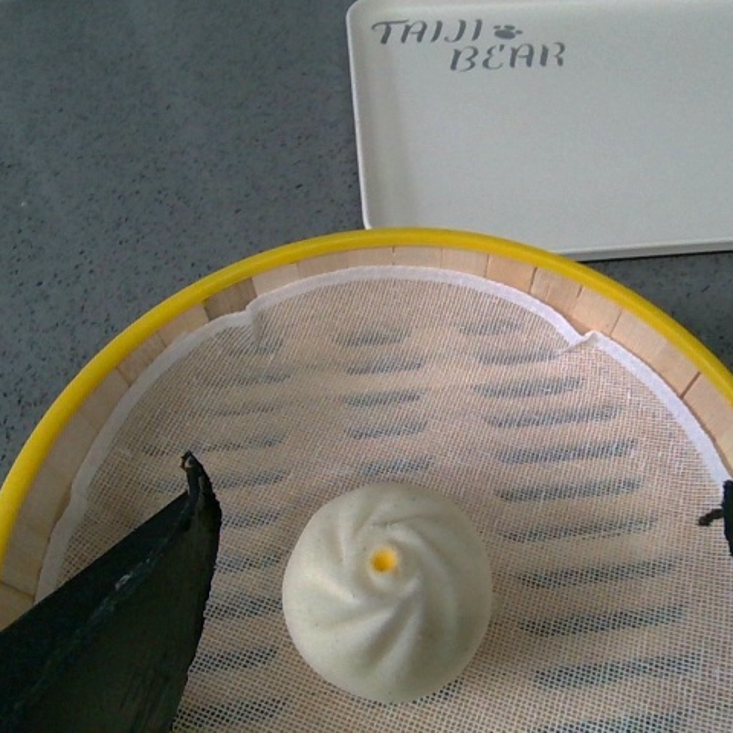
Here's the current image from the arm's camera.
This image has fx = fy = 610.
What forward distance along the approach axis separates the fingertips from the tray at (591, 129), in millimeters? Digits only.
316
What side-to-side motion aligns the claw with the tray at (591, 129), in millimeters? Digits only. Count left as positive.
-102
